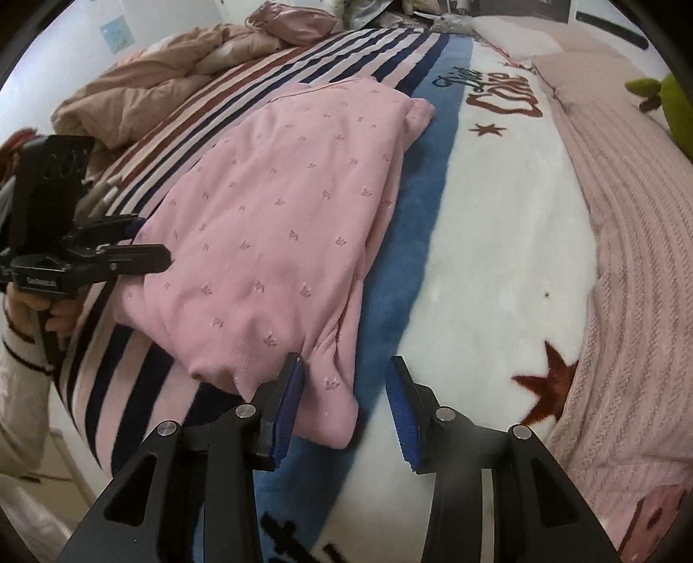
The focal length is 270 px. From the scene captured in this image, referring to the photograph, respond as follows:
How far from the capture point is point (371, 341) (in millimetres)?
133

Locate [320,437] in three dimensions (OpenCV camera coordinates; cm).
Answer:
(-0.8, 6.2, 10.6)

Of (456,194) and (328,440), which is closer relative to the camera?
(328,440)

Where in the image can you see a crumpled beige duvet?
(143, 95)

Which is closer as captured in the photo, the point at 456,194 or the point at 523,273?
the point at 523,273

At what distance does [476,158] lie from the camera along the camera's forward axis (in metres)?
0.181

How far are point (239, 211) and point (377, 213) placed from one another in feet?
0.270

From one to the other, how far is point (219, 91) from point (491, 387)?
0.771 m

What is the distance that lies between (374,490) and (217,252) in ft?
0.477

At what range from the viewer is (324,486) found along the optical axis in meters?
0.103

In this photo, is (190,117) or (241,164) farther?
(190,117)

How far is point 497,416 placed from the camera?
98 millimetres

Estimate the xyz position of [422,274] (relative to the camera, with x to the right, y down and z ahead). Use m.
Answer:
(0.047, -0.012, 0.144)

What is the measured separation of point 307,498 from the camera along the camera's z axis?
10.1 cm

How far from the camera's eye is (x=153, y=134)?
17.44 inches

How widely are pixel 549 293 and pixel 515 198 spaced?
0.077 m

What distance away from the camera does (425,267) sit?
0.145m

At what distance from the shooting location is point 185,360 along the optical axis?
0.389 feet
